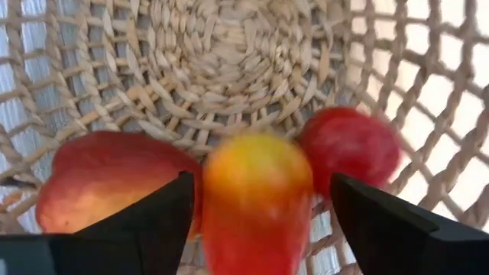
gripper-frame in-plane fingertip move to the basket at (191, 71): 1.9 inches to the left, 1.5 inches up
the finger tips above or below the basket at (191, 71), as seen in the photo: below
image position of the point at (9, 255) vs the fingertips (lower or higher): lower
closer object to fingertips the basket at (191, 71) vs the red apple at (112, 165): the red apple
